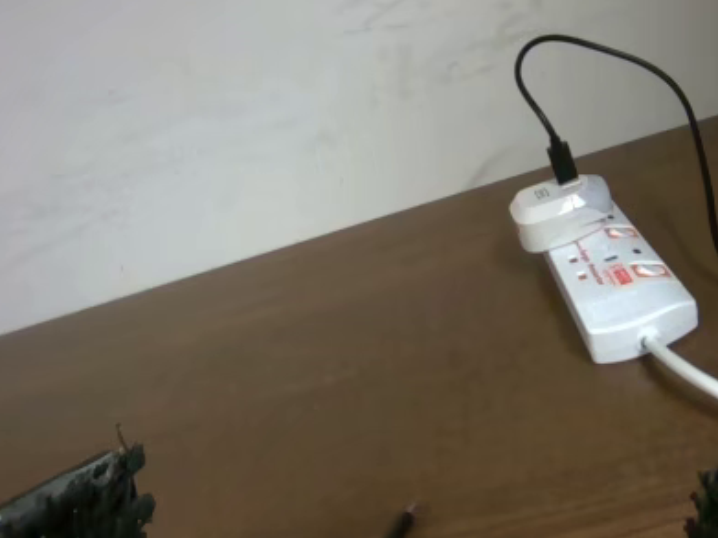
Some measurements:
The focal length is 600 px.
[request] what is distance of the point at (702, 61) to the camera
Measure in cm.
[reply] About 54.8 centimetres
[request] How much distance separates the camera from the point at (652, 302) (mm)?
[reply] About 333 millimetres
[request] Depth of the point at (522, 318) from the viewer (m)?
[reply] About 0.407 metres
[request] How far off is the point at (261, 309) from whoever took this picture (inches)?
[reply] About 22.2 inches
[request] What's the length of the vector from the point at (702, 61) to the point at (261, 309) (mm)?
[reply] About 488 millimetres
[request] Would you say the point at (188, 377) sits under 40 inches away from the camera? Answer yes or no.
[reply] Yes
